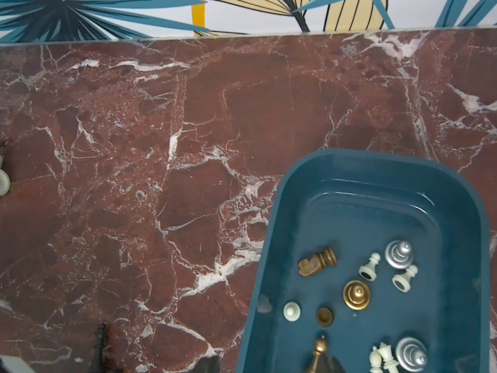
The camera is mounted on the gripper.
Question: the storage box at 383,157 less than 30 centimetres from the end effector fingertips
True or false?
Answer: true

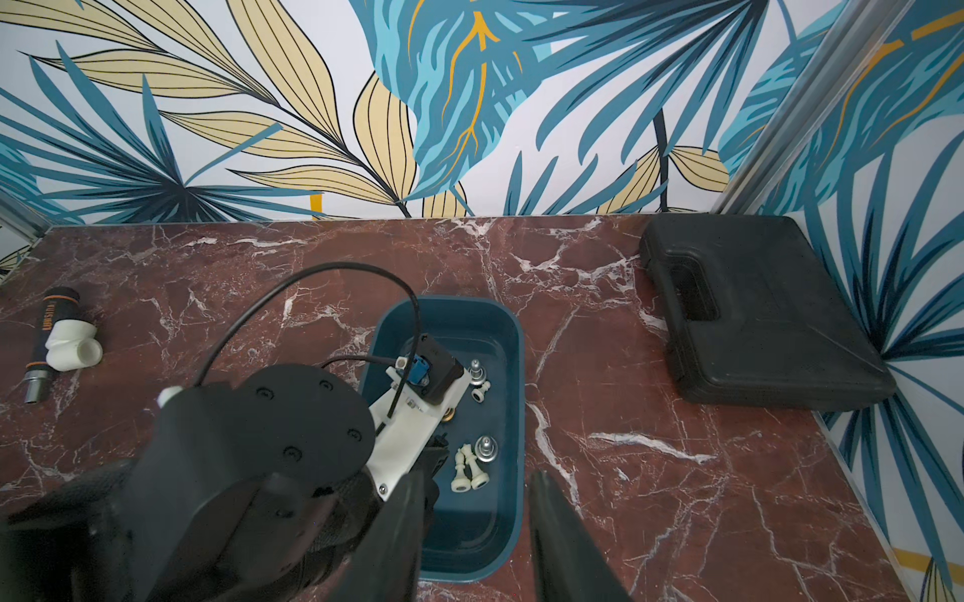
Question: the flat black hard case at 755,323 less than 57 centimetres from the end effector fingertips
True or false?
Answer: true

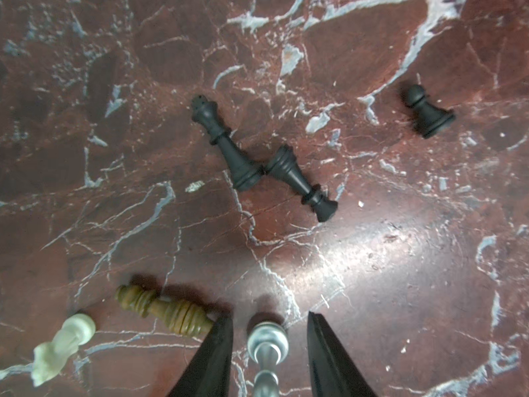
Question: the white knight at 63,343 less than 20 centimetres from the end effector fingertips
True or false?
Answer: true

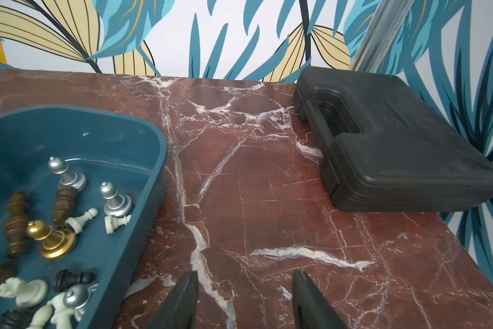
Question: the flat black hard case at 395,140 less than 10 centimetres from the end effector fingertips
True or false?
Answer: false

